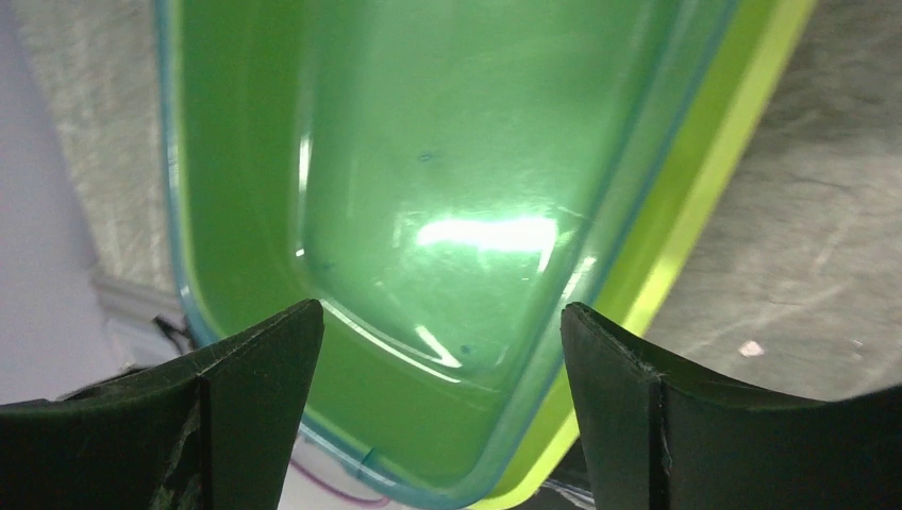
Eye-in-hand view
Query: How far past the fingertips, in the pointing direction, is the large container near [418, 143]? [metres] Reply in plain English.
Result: Along where the gripper points, the separation between its tips and the large container near [418, 143] is 0.161 m.
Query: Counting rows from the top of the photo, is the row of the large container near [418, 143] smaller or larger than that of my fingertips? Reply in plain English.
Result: The row number is smaller for the large container near [418, 143].
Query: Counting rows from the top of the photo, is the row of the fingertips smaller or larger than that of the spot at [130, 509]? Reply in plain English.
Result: The row number is smaller for the fingertips.
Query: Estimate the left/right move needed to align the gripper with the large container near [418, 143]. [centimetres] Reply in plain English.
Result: With respect to the gripper tips, the lateral displacement of the large container near [418, 143] is 2.1 cm left.
